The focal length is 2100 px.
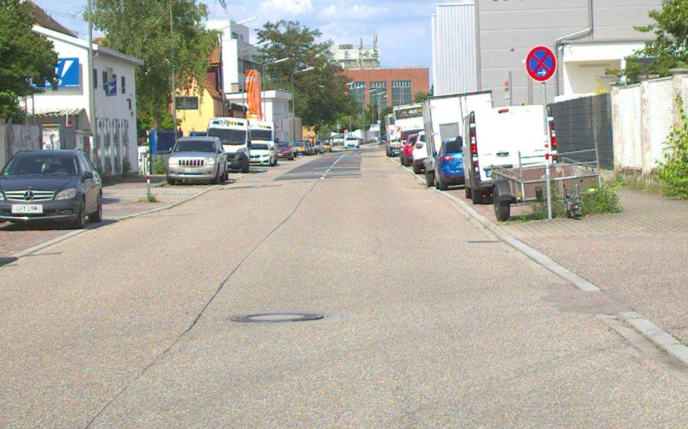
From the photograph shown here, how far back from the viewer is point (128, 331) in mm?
17008

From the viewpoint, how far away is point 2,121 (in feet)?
171

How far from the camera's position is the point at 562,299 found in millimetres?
19046

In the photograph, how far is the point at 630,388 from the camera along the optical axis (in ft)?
41.6

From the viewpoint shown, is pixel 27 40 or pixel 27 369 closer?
pixel 27 369

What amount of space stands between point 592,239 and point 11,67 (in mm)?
26994

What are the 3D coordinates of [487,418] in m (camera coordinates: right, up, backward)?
(0.78, -1.10, -11.42)

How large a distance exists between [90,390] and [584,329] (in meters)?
4.80

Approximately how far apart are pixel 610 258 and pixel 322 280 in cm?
416

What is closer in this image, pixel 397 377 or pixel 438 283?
pixel 397 377

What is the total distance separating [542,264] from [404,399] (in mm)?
12048

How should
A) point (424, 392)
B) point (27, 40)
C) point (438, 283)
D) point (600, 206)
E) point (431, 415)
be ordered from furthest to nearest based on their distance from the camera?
point (27, 40) → point (600, 206) → point (438, 283) → point (424, 392) → point (431, 415)

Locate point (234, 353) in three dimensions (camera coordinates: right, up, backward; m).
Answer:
(-0.78, -0.99, -15.01)

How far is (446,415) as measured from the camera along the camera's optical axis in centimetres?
1151

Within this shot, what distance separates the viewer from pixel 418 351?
49.0ft

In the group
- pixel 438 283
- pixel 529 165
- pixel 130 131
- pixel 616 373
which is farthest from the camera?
pixel 130 131

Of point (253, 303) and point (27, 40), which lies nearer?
point (253, 303)

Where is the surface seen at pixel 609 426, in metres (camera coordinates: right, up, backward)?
(1.39, -1.11, -11.02)

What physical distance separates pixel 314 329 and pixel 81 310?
11.0 feet

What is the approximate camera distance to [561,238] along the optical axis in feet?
95.3

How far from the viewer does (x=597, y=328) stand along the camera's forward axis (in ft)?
53.6

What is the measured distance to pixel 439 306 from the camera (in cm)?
1831

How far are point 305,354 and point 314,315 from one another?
9.80 feet
